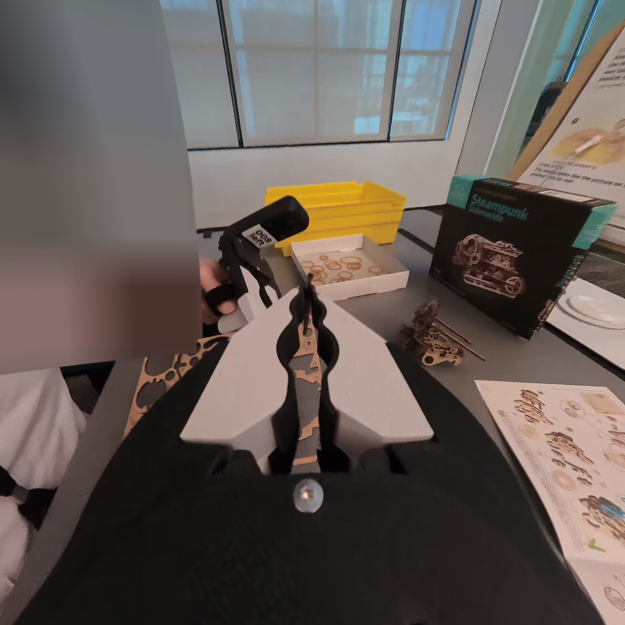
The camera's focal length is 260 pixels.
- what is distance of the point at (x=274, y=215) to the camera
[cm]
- The point at (x=274, y=215) sits about 30.0 cm away.
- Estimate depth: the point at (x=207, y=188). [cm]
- Estimated at 258.2 cm.
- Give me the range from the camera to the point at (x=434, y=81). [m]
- Somewhere near 2.667 m.
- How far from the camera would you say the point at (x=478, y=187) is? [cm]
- I'd say 36.4 cm.
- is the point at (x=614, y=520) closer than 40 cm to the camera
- yes
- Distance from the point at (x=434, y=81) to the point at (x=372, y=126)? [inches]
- I'd say 29.1 in.
